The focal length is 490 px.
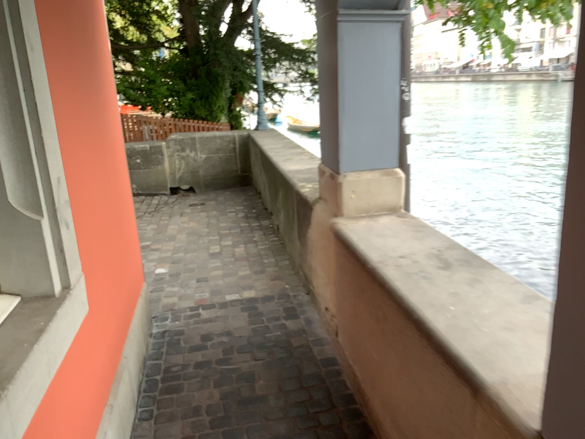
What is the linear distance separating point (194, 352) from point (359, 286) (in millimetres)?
1132

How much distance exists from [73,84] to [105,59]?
635 mm

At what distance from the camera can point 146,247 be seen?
446 cm

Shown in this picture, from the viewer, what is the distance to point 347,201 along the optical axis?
2.50m

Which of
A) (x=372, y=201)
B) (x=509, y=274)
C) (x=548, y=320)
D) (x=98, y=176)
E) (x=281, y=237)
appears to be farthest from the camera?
(x=281, y=237)

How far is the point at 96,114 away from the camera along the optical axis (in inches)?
82.3

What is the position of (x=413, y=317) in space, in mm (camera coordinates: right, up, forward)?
(370, -287, 1438)

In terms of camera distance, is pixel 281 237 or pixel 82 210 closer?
pixel 82 210

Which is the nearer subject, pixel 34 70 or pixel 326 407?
pixel 34 70

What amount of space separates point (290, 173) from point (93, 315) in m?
2.15

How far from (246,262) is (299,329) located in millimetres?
1214

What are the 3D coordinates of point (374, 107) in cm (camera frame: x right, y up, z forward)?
(44, 56, 245)

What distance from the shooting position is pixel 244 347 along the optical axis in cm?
262

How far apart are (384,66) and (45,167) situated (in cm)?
168

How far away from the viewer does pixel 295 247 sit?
3447 millimetres

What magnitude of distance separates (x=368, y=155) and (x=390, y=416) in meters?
1.27

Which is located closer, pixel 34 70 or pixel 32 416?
pixel 32 416

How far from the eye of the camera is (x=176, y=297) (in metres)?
3.31

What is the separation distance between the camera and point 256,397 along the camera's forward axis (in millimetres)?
2199

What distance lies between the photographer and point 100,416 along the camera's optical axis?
5.65 ft

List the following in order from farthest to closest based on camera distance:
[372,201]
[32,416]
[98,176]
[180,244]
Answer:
1. [180,244]
2. [372,201]
3. [98,176]
4. [32,416]

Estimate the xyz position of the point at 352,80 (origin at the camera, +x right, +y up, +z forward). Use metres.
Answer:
(0.31, 0.67, 2.34)

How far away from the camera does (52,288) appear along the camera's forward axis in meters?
1.49
